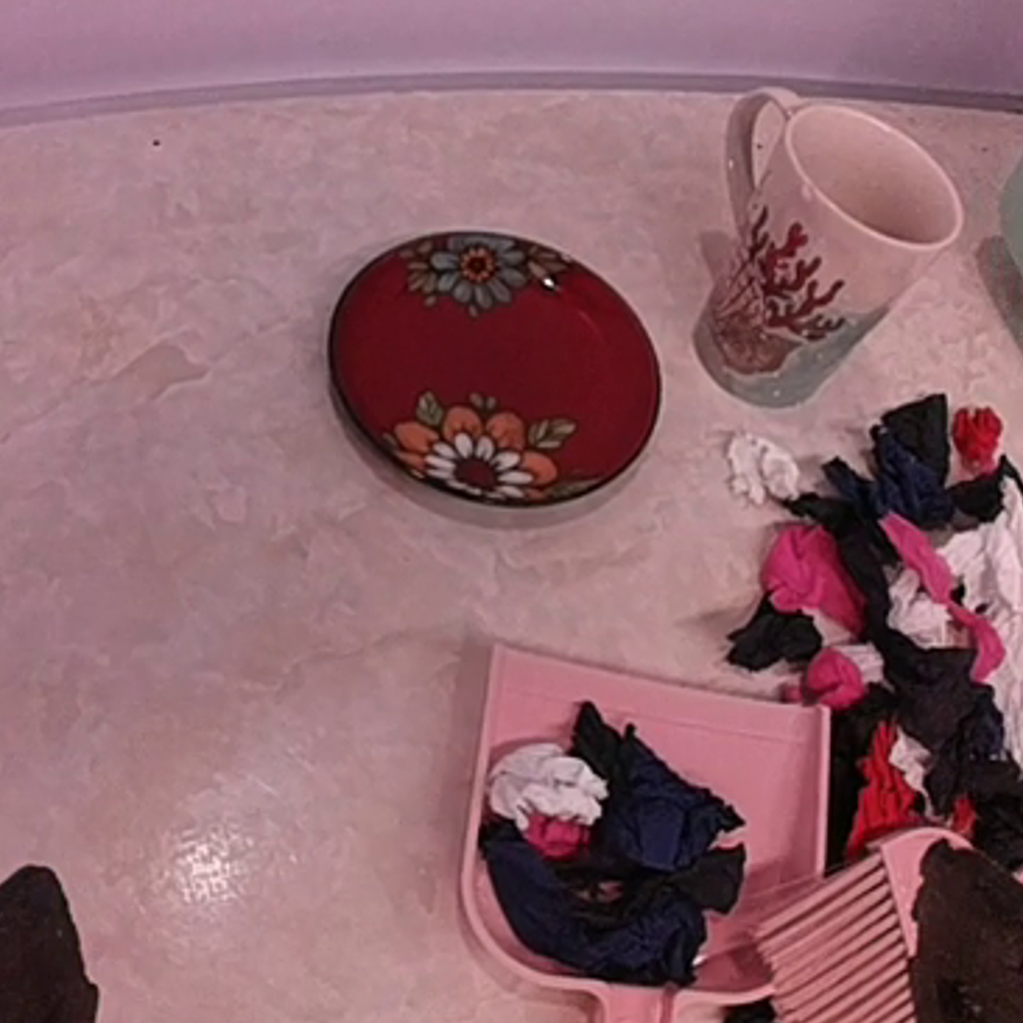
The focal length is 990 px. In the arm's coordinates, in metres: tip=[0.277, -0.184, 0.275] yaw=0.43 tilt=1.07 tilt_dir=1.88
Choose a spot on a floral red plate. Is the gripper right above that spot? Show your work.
Floral red plate: pixel (487, 359)
Spot straight below the gripper: (336, 1003)
Gap right in the picture ≈ 0.058 m
Gap up in the picture ≈ 0.290 m
Picture right, in the arm's axes = (cos(yaw), sin(yaw)) = (cos(0.43), sin(0.43)) = (0.909, 0.417)
Picture up, in the arm's axes = (-sin(yaw), cos(yaw)) = (-0.417, 0.909)
Move = gap right · picture right + gap up · picture up = 0.058 · (0.909, 0.417) + 0.290 · (-0.417, 0.909) = (-0.068, 0.288) m
Goal = tip + move = (0.277, -0.184) + (-0.068, 0.288) = (0.209, 0.104) m
Length of the move = √((-0.068)² + 0.288²) = 0.296 m
Lined up (within 0.02 m)? 0.296 ≥ 0.02, so no
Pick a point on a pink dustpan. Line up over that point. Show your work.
Pink dustpan: pixel (758, 756)
Spot straight below the gripper: (336, 1003)
Gap right in the picture ≈ 0.164 m
Gap up in the picture ≈ 0.094 m
Picture right, in the arm's axes = (cos(yaw), sin(yaw)) = (cos(0.43), sin(0.43)) = (0.909, 0.417)
Picture up, in the arm's axes = (-sin(yaw), cos(yaw)) = (-0.417, 0.909)
Move = gap right · picture right + gap up · picture up = 0.164 · (0.909, 0.417) + 0.094 · (-0.417, 0.909) = (0.110, 0.154) m
Goal = tip + move = (0.277, -0.184) + (0.110, 0.154) = (0.387, -0.030) m
Length of the move = √(0.110² + 0.154²) = 0.189 m
Lined up to begin with (within 0.02 m)? 0.189 ≥ 0.02, so no
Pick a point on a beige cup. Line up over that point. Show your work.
Beige cup: pixel (859, 241)
Spot straight below the gripper: (336, 1003)
Gap right in the picture ≈ 0.192 m
Gap up in the picture ≈ 0.278 m
Picture right, in the arm's axes = (cos(yaw), sin(yaw)) = (cos(0.43), sin(0.43)) = (0.909, 0.417)
Picture up, in the arm's axes = (-sin(yaw), cos(yaw)) = (-0.417, 0.909)
Move = gap right · picture right + gap up · picture up = 0.192 · (0.909, 0.417) + 0.278 · (-0.417, 0.909) = (0.059, 0.333) m
Goal = tip + move = (0.277, -0.184) + (0.059, 0.333) = (0.336, 0.149) m
Length of the move = √(0.059² + 0.333²) = 0.338 m
Lined up to begin with (within 0.02 m)? 0.338 ≥ 0.02, so no
